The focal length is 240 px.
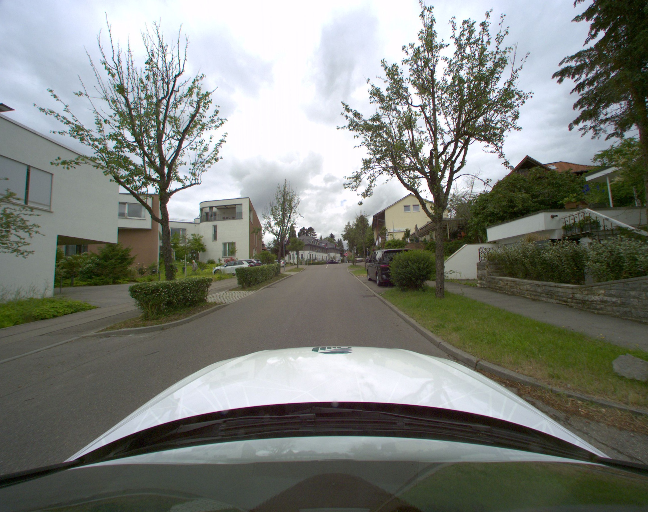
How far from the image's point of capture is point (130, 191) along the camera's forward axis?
6.37 m

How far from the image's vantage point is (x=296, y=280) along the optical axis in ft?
59.8

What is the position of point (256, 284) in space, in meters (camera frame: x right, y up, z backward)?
(-4.40, -1.81, -14.84)

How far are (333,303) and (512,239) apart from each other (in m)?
11.2

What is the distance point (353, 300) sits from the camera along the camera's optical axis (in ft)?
28.3

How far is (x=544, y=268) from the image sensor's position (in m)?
7.77

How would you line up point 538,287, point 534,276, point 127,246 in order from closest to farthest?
point 538,287, point 534,276, point 127,246

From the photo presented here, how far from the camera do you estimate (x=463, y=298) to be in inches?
278

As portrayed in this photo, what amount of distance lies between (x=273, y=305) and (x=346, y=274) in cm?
1487

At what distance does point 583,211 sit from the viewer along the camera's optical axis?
30.5 ft

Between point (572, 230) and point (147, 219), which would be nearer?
point (572, 230)

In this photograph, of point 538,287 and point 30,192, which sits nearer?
point 538,287

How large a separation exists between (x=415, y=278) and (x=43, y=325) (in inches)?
447

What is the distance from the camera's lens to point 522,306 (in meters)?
6.54

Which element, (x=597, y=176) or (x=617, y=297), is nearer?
(x=617, y=297)

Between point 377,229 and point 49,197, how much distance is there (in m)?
45.8

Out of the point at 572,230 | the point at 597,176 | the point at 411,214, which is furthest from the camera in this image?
the point at 411,214

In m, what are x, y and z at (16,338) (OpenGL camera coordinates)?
(-7.11, -1.90, -5.52)

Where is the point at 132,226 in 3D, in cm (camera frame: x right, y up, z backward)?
(-2079, 289, -2568)

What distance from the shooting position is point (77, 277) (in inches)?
864

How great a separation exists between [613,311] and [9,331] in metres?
14.5

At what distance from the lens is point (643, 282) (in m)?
4.96

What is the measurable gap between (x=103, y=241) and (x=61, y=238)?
1.74m
